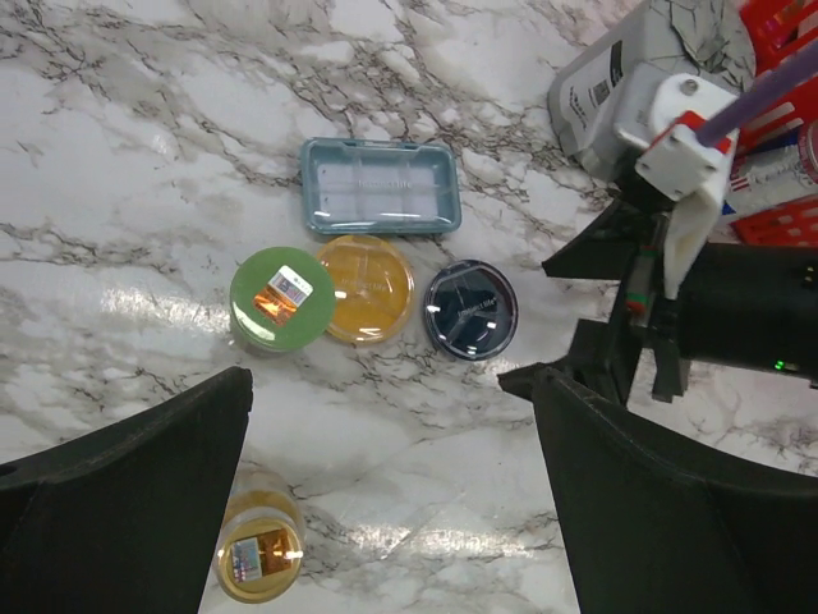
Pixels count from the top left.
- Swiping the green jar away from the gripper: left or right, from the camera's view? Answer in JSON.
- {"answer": "left"}
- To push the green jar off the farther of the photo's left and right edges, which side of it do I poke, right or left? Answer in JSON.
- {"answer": "left"}
